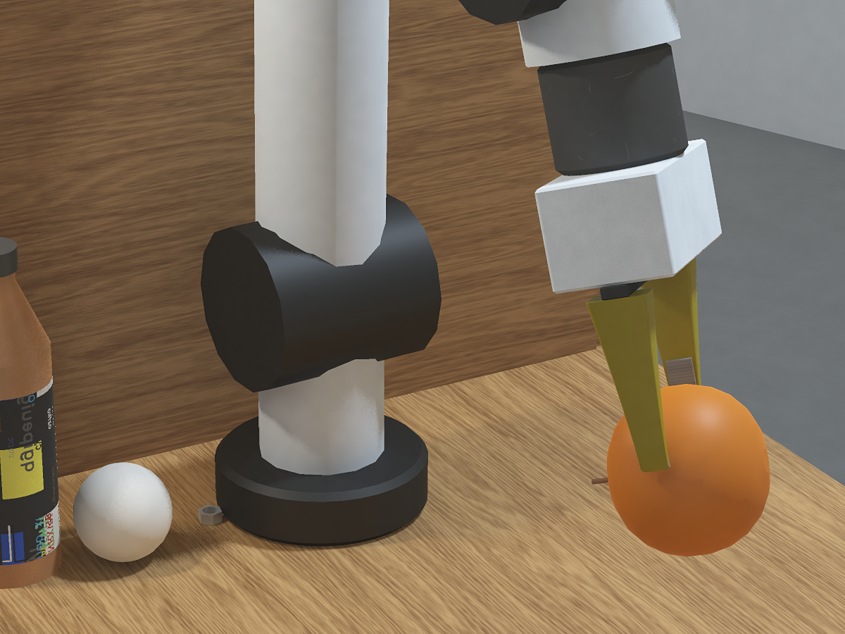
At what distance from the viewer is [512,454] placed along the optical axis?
1657 mm

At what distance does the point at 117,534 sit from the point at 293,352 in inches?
5.62

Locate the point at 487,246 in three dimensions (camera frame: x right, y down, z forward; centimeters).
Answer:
(4.3, -4.6, 173.2)

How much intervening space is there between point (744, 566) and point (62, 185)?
45.5 centimetres

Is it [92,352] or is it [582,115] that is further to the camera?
[92,352]

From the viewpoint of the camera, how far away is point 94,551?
1507mm

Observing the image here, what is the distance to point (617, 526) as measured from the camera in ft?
5.144

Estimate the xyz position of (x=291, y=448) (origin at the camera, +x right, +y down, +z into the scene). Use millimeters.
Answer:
(-76, 77, 1547)

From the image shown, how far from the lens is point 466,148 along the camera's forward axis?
1.697m

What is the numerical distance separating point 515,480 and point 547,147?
237 mm

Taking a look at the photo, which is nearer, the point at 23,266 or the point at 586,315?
the point at 23,266

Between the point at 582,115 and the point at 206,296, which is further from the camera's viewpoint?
the point at 206,296

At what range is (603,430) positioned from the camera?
1.691m

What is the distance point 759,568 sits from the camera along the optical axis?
1521 millimetres

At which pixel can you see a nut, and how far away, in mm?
(210, 515), 1563 mm

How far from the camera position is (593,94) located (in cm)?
122.5

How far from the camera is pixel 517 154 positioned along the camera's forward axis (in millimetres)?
1719
